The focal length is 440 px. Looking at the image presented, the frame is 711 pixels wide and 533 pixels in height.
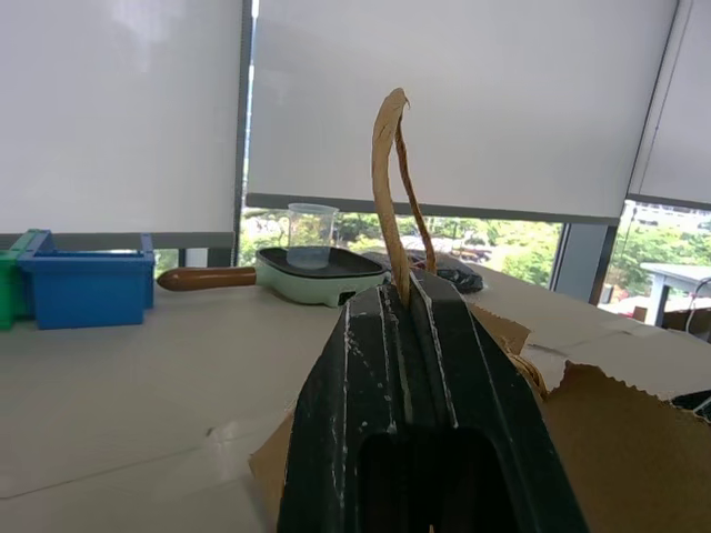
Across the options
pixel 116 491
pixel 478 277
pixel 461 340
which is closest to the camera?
pixel 461 340

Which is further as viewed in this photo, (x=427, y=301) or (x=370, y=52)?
(x=370, y=52)

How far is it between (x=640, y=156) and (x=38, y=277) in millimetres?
1387

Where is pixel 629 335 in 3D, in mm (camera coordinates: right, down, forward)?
(408, 101, 639)

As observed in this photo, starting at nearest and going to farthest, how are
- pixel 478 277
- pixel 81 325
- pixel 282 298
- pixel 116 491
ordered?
1. pixel 116 491
2. pixel 81 325
3. pixel 282 298
4. pixel 478 277

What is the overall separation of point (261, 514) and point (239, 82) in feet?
2.281

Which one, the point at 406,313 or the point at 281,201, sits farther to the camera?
the point at 281,201

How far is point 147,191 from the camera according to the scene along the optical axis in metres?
0.724

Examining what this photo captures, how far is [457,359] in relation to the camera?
6.4 cm

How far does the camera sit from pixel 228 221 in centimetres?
80.8

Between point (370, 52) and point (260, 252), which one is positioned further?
point (370, 52)

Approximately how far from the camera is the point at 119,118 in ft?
2.216

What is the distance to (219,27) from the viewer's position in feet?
2.329

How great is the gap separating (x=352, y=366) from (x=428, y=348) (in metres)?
0.013

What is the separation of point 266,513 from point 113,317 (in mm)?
328

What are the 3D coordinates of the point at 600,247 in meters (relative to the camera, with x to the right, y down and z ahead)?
(0.720, -0.061, 1.264)

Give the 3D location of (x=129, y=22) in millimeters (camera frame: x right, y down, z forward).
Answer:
(-336, -369, 649)

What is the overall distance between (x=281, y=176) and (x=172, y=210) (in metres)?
0.209

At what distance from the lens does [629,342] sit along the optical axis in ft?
1.987

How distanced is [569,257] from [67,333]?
1304mm

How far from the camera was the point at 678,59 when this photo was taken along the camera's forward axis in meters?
1.123

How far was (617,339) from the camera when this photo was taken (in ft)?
2.021

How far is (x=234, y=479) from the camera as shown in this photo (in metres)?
0.277
